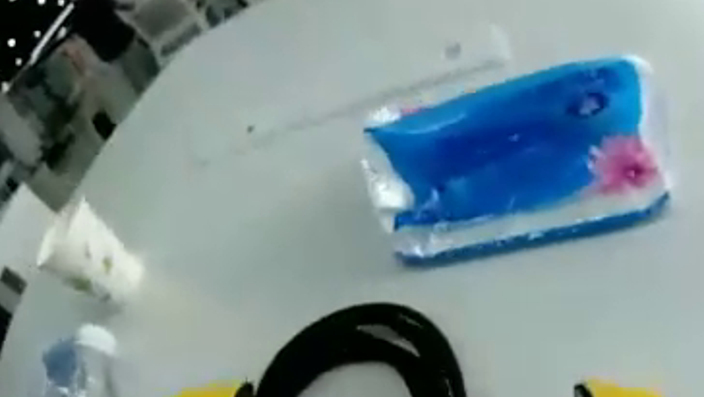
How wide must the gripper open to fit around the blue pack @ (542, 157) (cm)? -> About 7.2 centimeters
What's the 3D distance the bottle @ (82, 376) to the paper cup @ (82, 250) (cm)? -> About 9.6 centimeters
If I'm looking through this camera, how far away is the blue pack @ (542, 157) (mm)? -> About 182 millimeters
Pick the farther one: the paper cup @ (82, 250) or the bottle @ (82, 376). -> The paper cup
